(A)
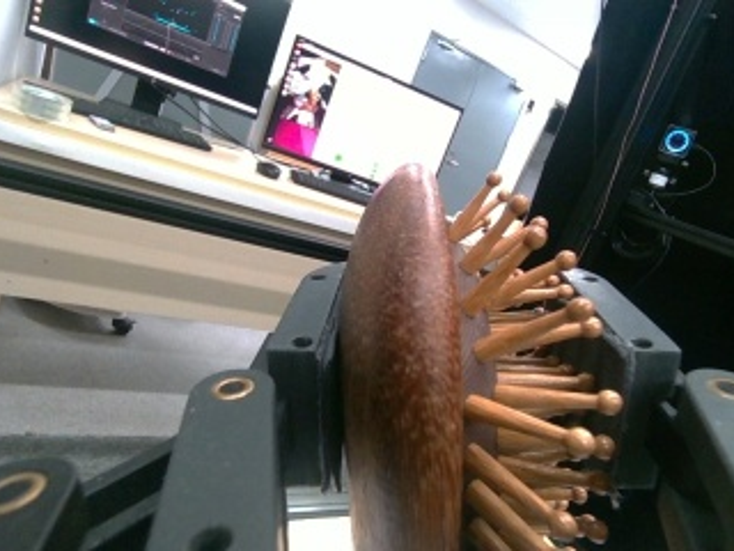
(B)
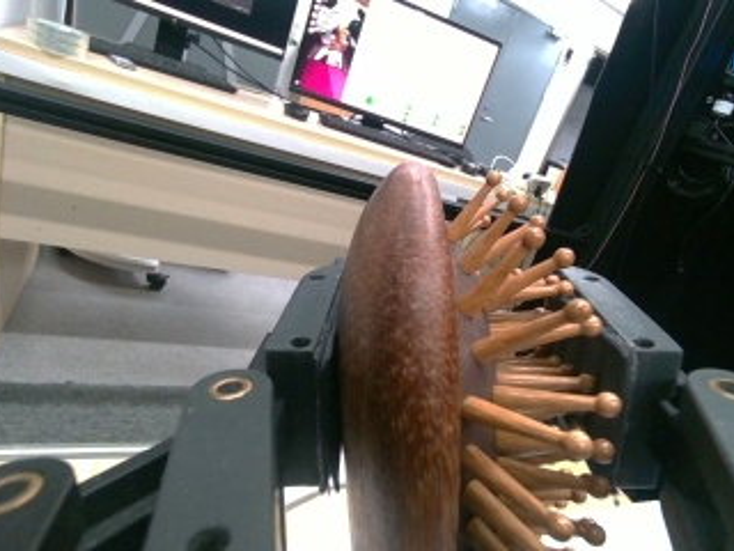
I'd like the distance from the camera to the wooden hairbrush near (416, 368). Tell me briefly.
Estimated at 70 mm.

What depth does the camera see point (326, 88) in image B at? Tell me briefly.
Maybe 1519 mm.

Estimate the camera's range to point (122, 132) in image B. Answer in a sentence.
It's roughly 832 mm from the lens.

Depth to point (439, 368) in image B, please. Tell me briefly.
Estimated at 70 mm.

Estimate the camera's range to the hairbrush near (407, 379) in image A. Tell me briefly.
70 mm from the camera.

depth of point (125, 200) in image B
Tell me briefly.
Maybe 1173 mm.

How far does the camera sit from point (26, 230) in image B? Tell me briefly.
About 1141 mm.

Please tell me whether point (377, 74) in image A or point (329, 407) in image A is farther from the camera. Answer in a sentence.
The farther one is point (377, 74) in image A.

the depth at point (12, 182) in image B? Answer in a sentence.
Point (12, 182) in image B sits about 1087 mm away.

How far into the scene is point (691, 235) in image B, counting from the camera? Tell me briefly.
1258 mm, roughly.

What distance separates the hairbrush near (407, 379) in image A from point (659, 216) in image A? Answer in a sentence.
I get 1412 mm.

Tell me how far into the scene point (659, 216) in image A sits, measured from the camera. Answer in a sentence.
It's roughly 1248 mm from the lens.

